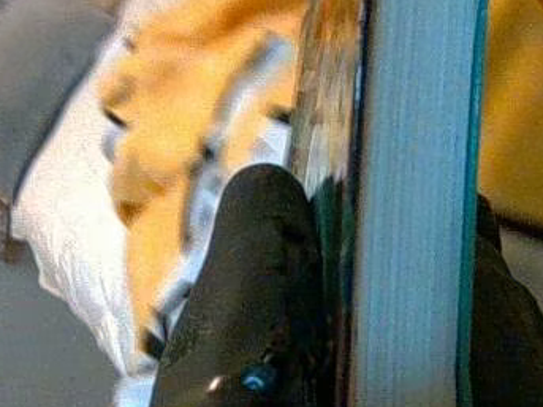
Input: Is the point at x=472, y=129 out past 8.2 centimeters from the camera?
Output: nope
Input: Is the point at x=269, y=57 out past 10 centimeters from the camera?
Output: yep
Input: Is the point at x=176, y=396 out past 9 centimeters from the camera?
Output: nope
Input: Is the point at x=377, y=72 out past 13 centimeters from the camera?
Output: nope
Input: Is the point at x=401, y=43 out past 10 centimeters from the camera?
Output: nope
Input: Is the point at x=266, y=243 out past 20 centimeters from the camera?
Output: nope
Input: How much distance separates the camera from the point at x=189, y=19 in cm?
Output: ~36.3 centimeters
